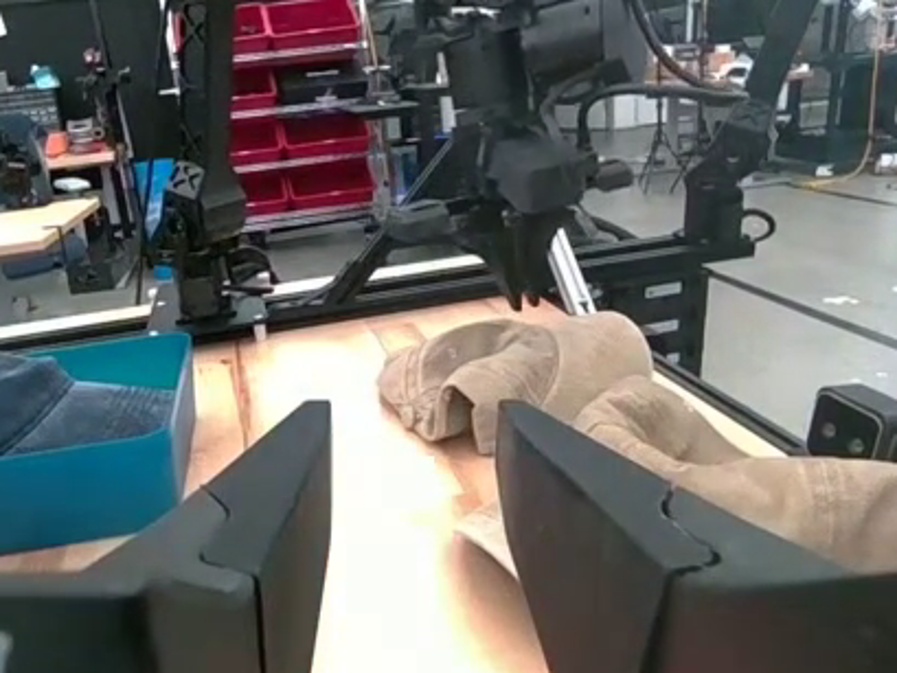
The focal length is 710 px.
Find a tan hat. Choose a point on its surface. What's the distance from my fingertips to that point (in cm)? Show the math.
Where the fingertips would meet: at (417, 438), depth ≈ 11.0 cm
Tan hat: at (549, 364), depth ≈ 50.8 cm
Ahead = object depth − fingertip depth = 50.8 − 11.0 = 39.8 cm
Right of the fingertips ≈ 13.1 cm
Down from the fingertips ≈ 1.8 cm
Straight-line distance = √(ahead² + right² + down²) = √(39.8² + 13.1² + 1.8²) = 41.9 cm
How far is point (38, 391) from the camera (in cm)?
47.6
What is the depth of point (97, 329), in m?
0.81
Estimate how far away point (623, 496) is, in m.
0.07
